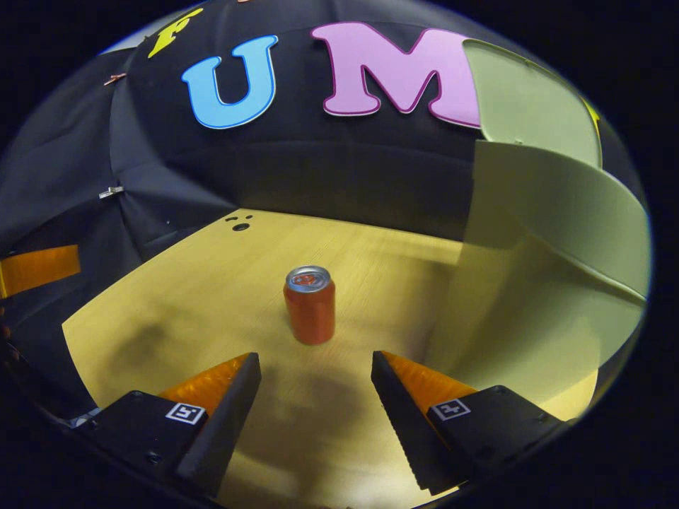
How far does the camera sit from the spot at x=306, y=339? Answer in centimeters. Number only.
28.1

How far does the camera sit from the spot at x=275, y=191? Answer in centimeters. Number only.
61.7

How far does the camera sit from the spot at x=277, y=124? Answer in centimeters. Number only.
43.1

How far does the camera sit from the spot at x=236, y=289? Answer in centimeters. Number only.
39.1

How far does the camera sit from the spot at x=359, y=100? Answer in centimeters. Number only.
34.1

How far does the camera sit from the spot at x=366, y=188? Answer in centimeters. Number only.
52.1

